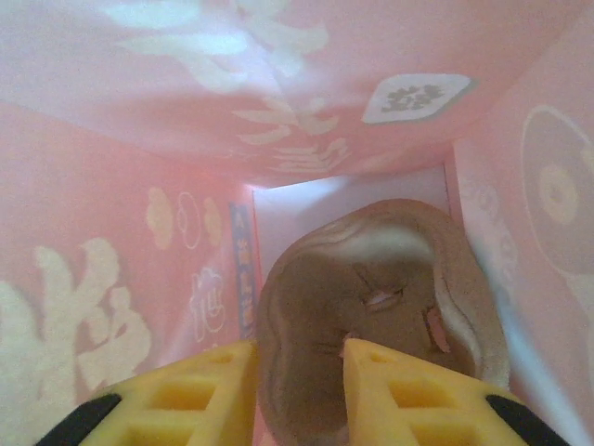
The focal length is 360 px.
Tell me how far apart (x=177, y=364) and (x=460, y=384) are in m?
0.057

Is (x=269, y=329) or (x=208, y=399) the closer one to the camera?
(x=208, y=399)

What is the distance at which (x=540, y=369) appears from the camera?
112 millimetres

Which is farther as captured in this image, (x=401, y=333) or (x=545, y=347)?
(x=401, y=333)

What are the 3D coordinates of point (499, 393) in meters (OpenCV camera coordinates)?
(0.036, 0.032, 0.065)

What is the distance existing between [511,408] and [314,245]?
4.76 inches

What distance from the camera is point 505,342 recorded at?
0.388 ft

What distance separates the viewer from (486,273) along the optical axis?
141 mm

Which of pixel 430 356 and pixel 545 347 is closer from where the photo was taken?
pixel 545 347

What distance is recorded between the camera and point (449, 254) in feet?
0.464

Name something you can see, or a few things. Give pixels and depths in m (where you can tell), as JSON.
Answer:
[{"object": "bag", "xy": [139, 232]}, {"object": "brown pulp cup carrier", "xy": [399, 269], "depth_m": 0.176}]

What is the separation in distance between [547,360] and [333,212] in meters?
0.119

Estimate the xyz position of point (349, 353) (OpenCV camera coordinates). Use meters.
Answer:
(0.011, 0.031, 0.084)

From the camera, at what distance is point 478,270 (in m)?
0.133

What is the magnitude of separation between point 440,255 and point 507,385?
4.9cm

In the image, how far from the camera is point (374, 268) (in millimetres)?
180

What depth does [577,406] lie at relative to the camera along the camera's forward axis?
3.84 inches

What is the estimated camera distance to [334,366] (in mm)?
179
